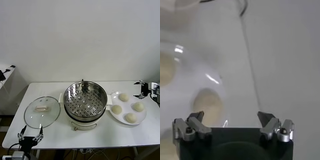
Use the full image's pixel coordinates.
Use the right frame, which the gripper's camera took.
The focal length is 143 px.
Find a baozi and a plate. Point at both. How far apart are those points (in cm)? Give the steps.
Baozi: pixel (208, 103), depth: about 38.0 cm
Plate: pixel (184, 87), depth: about 35.4 cm
Gap across the image: about 7.1 cm
Depth gap = 38.0 - 35.4 = 2.6 cm
Total distance = sqrt(gap across the image^2 + depth gap^2) = sqrt(7.1^2 + 2.6^2) = 7.6 cm
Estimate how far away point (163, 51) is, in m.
0.336
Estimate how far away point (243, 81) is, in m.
0.465
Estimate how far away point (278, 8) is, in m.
0.478
